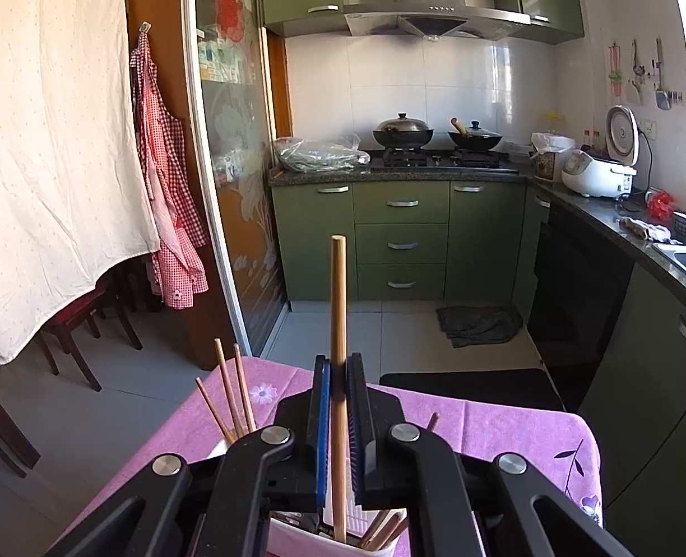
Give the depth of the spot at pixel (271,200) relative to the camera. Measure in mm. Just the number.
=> 1760
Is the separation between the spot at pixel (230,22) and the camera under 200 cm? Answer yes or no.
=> yes
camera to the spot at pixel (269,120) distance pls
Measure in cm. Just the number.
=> 168.7
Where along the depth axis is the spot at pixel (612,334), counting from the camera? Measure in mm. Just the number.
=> 810
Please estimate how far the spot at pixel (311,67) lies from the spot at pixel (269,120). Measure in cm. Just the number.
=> 50.5
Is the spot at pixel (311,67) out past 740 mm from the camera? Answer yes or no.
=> yes
